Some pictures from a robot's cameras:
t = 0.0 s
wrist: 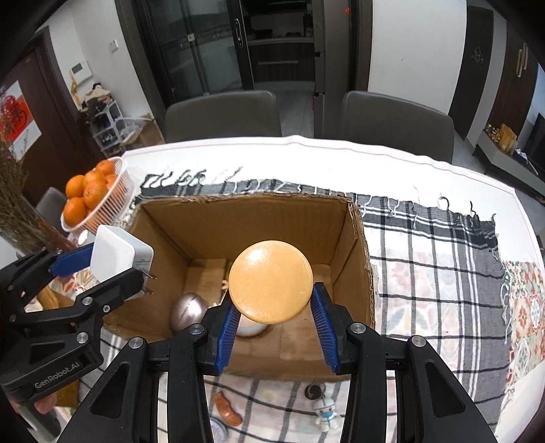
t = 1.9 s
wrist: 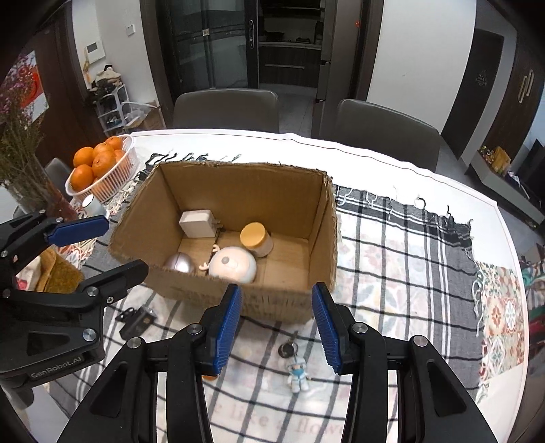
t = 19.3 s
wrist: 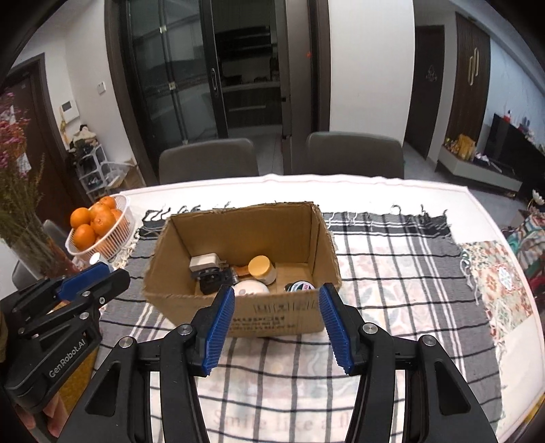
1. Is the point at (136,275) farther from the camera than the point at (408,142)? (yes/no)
No
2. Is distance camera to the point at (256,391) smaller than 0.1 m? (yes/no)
No
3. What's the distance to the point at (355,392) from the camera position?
~0.231 m
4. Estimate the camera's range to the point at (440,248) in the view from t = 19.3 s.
~0.398 m
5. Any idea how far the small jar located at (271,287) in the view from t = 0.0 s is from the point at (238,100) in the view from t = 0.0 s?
~0.543 m
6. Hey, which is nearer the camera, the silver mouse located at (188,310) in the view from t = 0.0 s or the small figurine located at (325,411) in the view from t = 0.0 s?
The small figurine
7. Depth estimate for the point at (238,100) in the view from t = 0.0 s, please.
~0.469 m
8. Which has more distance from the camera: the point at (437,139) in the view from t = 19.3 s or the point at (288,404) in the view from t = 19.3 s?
The point at (437,139) in the view from t = 19.3 s
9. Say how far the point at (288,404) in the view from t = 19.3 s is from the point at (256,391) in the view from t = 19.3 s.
~0.053 m
